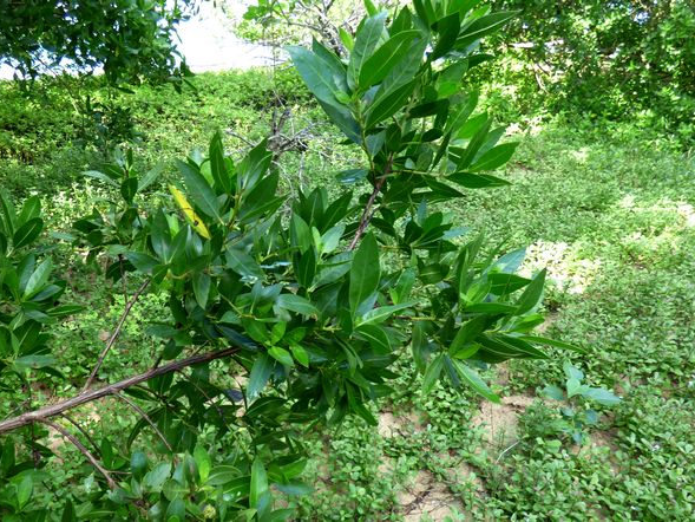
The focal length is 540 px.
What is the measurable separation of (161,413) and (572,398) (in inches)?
88.0

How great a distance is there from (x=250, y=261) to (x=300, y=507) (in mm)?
1591

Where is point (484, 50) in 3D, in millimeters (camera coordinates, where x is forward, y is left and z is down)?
(7560, -1917, -2949)

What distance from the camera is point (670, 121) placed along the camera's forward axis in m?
6.36

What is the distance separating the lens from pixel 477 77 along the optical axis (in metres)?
8.06

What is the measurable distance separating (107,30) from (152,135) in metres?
3.92

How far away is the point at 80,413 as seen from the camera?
100 inches

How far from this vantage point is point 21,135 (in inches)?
243

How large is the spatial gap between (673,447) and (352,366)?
225 cm

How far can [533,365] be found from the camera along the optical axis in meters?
2.96

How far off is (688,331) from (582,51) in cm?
490

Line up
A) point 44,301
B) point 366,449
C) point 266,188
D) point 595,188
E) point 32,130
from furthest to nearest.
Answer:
point 32,130
point 595,188
point 366,449
point 44,301
point 266,188

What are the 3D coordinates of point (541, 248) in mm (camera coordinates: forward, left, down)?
(4078, -1463, -94)

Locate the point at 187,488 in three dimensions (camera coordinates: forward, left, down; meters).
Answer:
(0.81, 0.24, 0.34)

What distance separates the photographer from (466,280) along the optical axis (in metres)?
0.83

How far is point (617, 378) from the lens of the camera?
2.82m

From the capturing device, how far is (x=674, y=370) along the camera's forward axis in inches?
111

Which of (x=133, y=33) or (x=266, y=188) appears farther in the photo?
(x=133, y=33)

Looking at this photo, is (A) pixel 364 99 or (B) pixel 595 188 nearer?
(A) pixel 364 99

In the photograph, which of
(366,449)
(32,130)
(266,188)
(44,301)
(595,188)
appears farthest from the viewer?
(32,130)

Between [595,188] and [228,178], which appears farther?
[595,188]

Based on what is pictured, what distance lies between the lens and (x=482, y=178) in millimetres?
923

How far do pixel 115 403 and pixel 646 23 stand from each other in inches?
279
